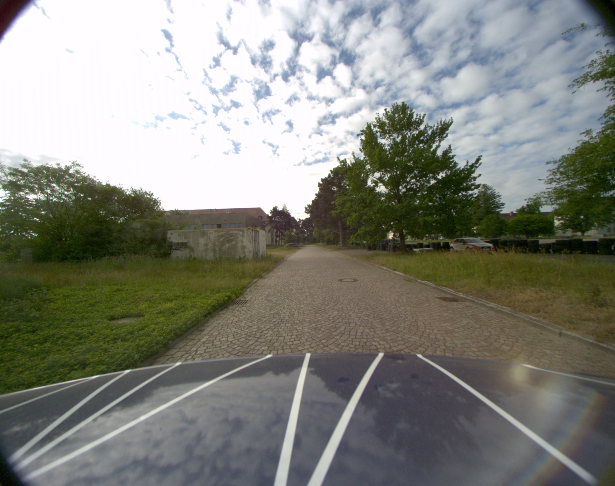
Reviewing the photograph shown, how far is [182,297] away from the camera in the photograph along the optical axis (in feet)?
21.0

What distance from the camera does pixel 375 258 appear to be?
16.9m

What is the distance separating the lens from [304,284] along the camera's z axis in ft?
28.0

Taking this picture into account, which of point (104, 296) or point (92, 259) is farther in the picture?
point (92, 259)

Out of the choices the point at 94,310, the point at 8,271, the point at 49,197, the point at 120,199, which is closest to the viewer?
the point at 94,310

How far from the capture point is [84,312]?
5.00 m

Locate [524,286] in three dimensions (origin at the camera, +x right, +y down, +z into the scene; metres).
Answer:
(5.69, 1.09, 5.70)

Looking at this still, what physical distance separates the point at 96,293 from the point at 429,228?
631 inches

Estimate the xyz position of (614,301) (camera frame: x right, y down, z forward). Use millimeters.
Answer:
(6368, 1160, 4500)

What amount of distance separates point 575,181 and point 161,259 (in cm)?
2029

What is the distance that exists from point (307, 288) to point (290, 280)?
1494 mm

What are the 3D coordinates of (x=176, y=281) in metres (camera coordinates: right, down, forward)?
(-4.75, 1.30, 7.76)

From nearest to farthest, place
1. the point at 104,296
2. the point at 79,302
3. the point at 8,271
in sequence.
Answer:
the point at 79,302 → the point at 104,296 → the point at 8,271

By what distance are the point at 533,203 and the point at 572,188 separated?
45.4 inches

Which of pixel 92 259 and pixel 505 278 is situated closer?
pixel 505 278

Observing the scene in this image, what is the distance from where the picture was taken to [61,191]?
13615 millimetres

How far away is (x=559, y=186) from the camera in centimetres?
740

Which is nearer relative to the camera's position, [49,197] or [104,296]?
[104,296]

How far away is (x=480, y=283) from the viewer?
6502mm

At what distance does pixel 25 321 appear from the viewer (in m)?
4.14

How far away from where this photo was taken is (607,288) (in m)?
4.99

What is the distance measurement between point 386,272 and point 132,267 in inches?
522

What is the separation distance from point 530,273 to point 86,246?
73.1 ft
